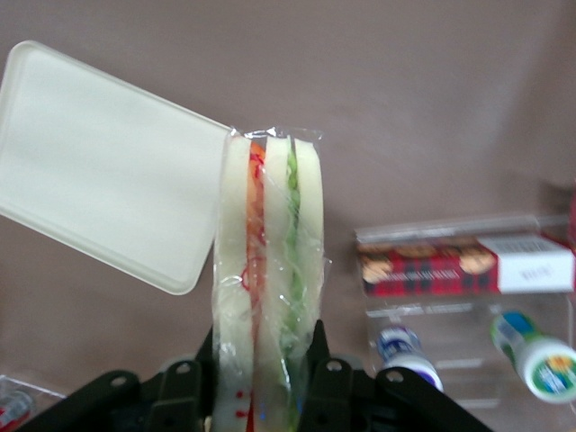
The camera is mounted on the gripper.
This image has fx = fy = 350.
How far is the surface at x=188, y=175 from where the picture was taken? Tell me briefly. 508 mm from the camera.
Say the depth of the surface at x=139, y=305. Answer in a sentence. The surface at x=139, y=305 sits about 551 mm away.
depth of the surface at x=81, y=144
Answer in a sentence. The camera is 522 mm from the surface at x=81, y=144.
Next: the surface at x=182, y=102 or the surface at x=284, y=175, which is closer to the camera? Answer in a sentence. The surface at x=284, y=175 is closest.
Depth reading at the surface at x=88, y=210? Tell me briefly. Close to 535 mm.
